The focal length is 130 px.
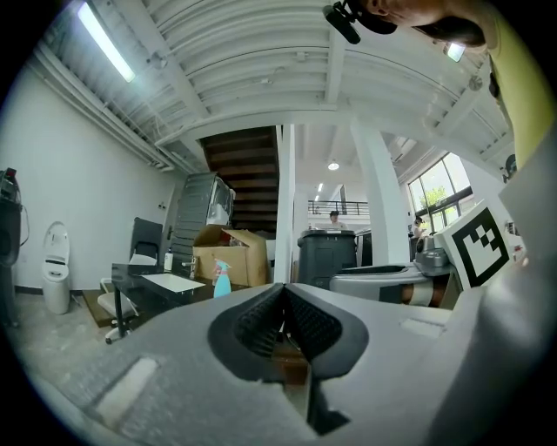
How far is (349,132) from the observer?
3.864m

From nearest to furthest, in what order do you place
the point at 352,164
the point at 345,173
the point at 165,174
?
the point at 165,174 < the point at 352,164 < the point at 345,173

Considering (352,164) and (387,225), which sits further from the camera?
(352,164)

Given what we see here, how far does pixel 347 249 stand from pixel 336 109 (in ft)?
5.108

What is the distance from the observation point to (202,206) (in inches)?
53.07

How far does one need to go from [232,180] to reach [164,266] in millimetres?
1862

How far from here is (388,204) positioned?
2.809 ft

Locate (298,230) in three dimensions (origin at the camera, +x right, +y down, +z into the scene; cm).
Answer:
(30.2, 16.1, 221.6)

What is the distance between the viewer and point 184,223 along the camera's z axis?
4.348 ft

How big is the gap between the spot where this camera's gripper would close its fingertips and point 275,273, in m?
1.035

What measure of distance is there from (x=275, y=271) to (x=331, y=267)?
49.3cm

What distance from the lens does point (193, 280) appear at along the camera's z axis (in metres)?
0.806

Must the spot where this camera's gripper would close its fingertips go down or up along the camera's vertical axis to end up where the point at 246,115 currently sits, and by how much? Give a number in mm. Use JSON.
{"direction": "up", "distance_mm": 1340}

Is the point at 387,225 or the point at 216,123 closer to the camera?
the point at 387,225

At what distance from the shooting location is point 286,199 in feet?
3.988

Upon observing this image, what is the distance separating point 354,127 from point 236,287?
1973mm

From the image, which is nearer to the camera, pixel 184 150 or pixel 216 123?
pixel 216 123

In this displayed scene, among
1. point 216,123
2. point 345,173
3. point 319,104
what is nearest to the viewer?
point 319,104

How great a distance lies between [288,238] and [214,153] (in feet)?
6.498

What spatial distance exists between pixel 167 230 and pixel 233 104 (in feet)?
9.128

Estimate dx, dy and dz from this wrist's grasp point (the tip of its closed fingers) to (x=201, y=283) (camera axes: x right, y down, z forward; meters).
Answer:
(-0.546, 0.375, 0.661)

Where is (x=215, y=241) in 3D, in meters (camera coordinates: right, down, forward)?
(-0.690, 0.221, 1.305)

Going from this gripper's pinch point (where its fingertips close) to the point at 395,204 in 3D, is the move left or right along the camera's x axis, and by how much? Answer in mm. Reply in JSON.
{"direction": "right", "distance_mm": 910}

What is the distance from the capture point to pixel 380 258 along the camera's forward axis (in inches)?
34.11

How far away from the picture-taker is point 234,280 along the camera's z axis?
2.898 feet

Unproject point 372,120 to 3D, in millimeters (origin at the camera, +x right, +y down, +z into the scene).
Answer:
(1038, -1137, 1092)

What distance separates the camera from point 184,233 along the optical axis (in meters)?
1.298
